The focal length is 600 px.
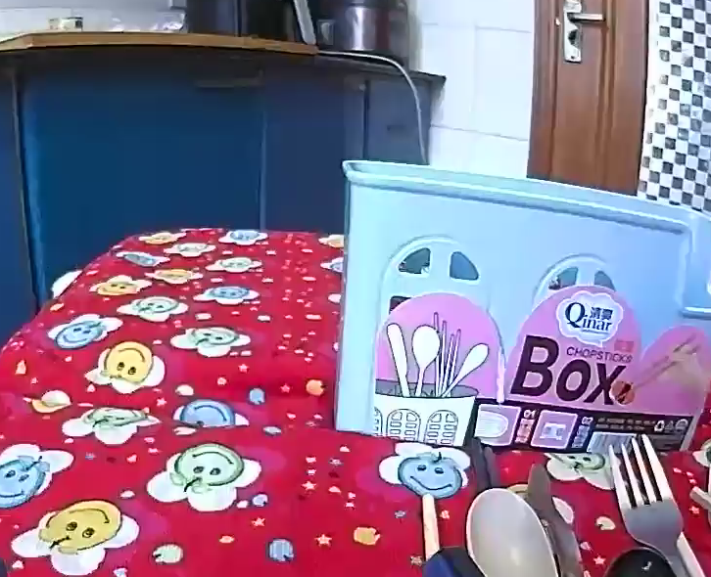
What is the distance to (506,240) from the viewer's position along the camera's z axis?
0.752 feet

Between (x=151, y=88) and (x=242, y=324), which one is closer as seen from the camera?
(x=242, y=324)

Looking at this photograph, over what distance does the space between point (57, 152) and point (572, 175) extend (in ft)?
4.19

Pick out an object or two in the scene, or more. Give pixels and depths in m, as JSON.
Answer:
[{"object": "cream spoon", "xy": [514, 557], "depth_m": 0.168}, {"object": "metal fork", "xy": [651, 504], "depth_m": 0.212}]

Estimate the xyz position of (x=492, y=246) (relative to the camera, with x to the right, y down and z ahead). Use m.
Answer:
(0.053, -0.017, 0.230)

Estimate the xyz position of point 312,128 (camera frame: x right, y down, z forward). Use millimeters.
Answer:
(-74, -316, 1167)

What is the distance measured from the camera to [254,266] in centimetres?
45.8

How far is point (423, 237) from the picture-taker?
0.758 ft

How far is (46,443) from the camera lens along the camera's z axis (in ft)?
0.71

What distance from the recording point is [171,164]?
0.86 m

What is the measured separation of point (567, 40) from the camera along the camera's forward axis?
1430 mm

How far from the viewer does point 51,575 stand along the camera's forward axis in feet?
0.49

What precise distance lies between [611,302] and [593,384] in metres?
0.04

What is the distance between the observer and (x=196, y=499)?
198mm

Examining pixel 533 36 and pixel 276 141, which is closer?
pixel 276 141

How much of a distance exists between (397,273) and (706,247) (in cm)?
17.6

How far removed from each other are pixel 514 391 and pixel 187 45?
756mm

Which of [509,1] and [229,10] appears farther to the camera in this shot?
[509,1]
